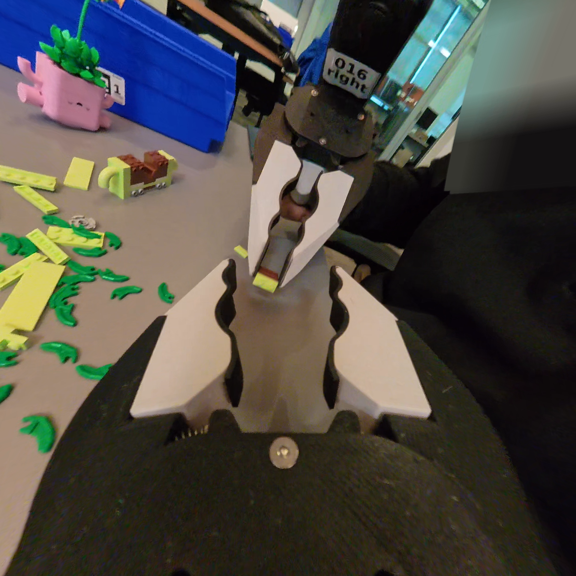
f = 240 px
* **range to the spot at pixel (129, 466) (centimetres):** 5.1
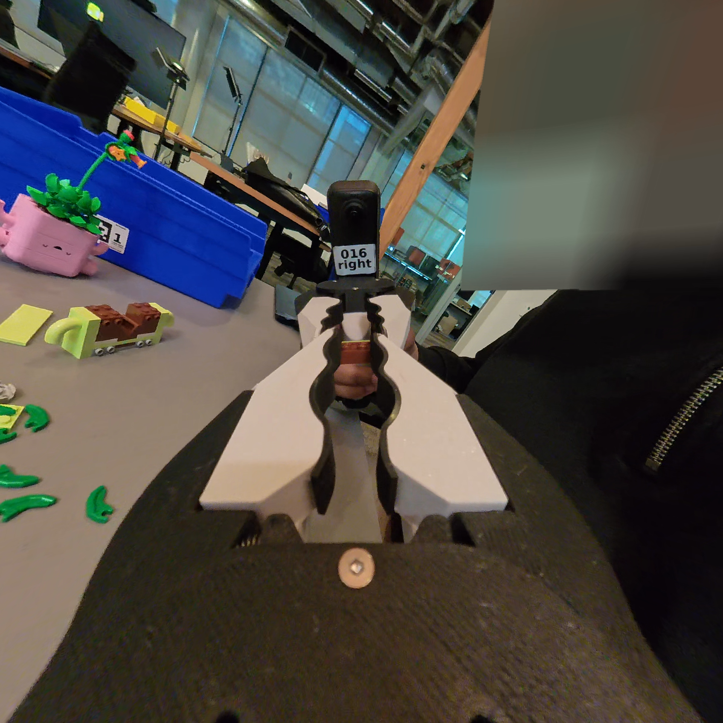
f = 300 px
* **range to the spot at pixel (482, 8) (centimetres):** 268.1
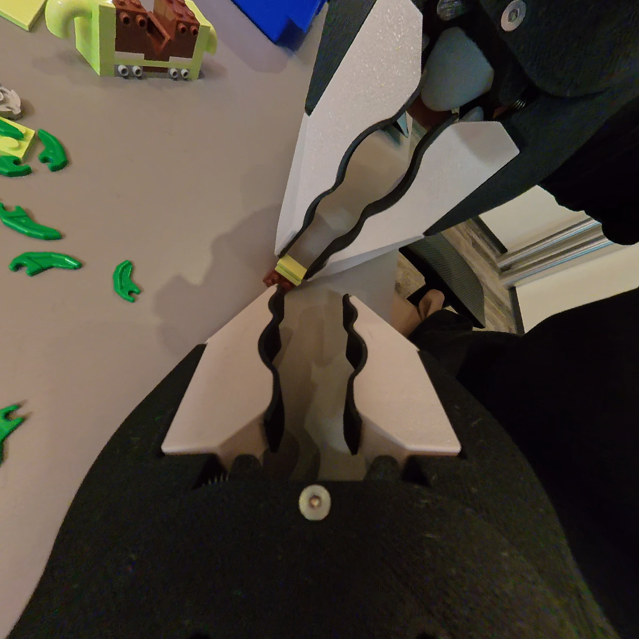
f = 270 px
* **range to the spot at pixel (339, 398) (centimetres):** 16.9
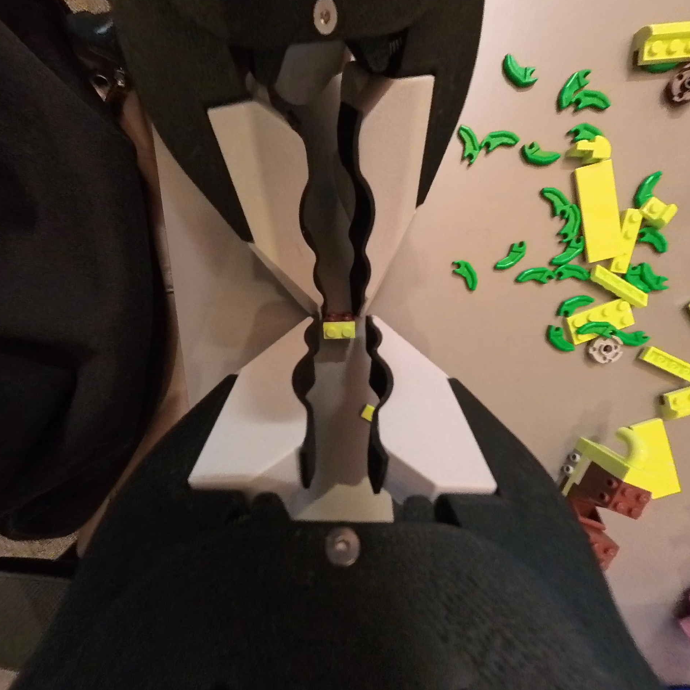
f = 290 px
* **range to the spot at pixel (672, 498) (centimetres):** 17.8
